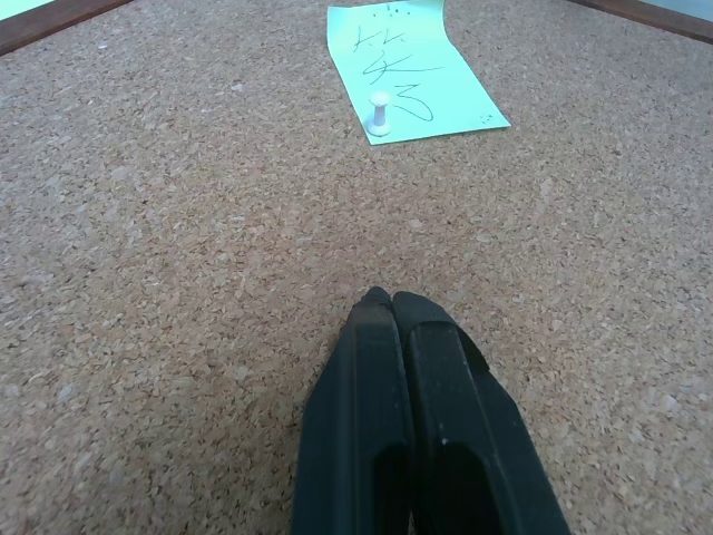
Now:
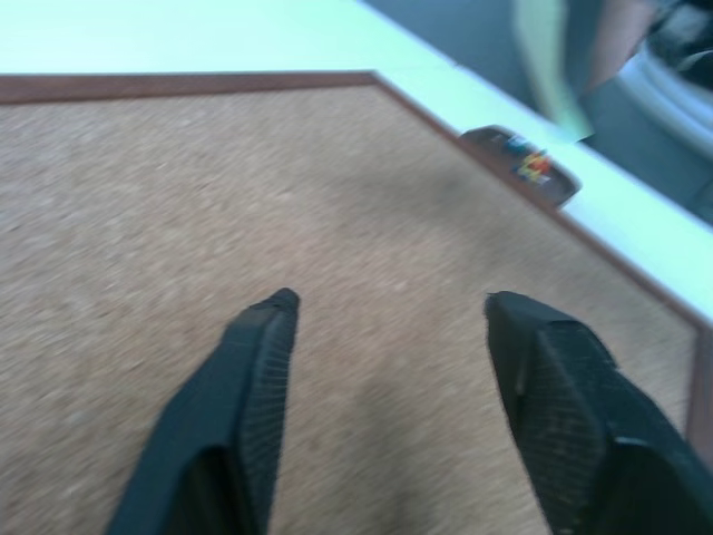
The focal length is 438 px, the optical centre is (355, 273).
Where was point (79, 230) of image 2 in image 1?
[18, 202]
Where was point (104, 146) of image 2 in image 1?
[20, 104]
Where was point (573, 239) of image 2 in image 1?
[605, 18]
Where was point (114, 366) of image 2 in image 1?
[92, 329]
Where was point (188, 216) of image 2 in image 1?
[133, 147]
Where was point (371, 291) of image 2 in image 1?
[362, 159]
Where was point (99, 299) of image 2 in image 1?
[59, 266]
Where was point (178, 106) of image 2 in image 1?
[91, 30]
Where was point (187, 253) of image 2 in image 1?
[141, 187]
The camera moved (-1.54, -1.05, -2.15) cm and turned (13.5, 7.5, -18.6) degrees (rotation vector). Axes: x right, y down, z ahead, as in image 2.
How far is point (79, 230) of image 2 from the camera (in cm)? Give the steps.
Same point in image 1: (18, 202)
Lens distortion: small
With the camera's turn undone = (18, 202) rotated by (-13.5, -7.5, 18.6) degrees = (-38, 181)
Parallax in x = -38 - 79 = -117 px
Pixels from centre = -38 - 355 = -393 px
Depth = (focal length · move right - pixels from centre · move ahead) / parallax = (438 · (-1.54) - (-393) · (-2.15)) / (-117) = (-674.52 - 844.95) / (-117) = -1519.47 / (-117) = 13.0 cm
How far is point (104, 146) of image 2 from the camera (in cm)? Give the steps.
Same point in image 1: (20, 104)
Lens distortion: too large to triangulate
Depth ≈ 16.0 cm
